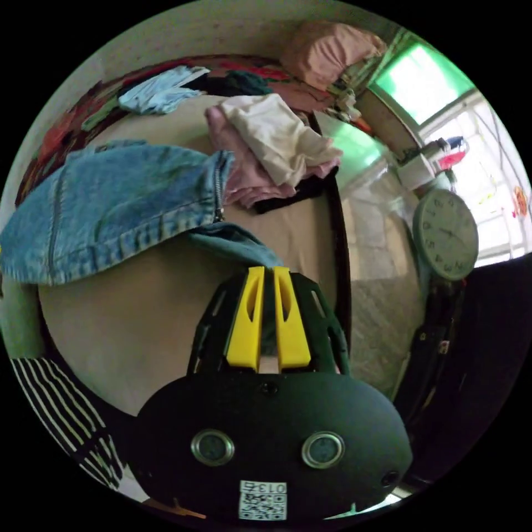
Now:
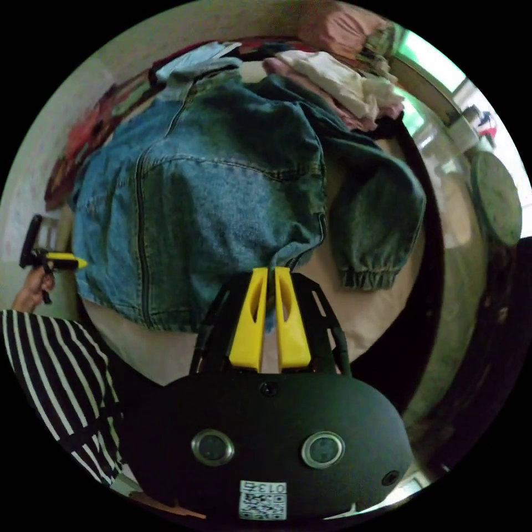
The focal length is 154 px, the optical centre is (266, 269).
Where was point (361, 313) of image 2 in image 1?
[265, 365]
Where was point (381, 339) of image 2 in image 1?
hidden
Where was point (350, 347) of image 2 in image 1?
hidden
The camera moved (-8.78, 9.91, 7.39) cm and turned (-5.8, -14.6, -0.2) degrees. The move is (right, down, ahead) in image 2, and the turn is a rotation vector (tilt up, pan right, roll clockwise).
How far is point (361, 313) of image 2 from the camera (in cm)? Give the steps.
Same point in image 1: (265, 365)
Lens distortion: too large to triangulate
Depth ≈ 22.6 cm
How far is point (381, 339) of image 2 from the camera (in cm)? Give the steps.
Same point in image 1: hidden, so can't triangulate
Depth ≈ 23.2 cm
